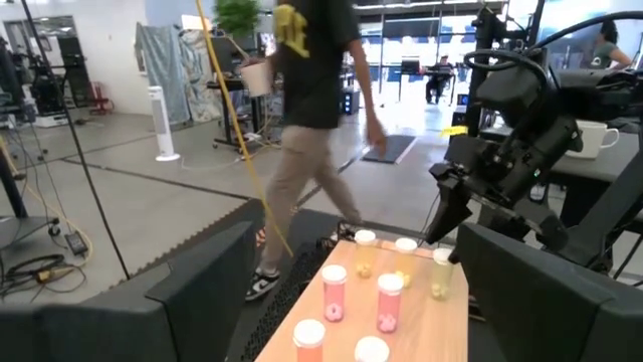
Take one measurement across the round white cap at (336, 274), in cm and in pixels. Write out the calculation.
True size ~ 2.7 cm
Edges: (322, 274), (347, 274)
Apparent size = 347 - 322 = 25 px
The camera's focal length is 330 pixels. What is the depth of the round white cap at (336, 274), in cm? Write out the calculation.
Distance from the camera = focal length * true size / apparent size = 330 * 2.7 / 25 = 35.6 cm
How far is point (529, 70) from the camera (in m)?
0.328
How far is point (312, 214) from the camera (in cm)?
274.8
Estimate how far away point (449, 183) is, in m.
0.411
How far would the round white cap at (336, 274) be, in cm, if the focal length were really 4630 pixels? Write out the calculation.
Distance from the camera = focal length * true size / apparent size = 4630 * 2.7 / 25 = 500.0 cm
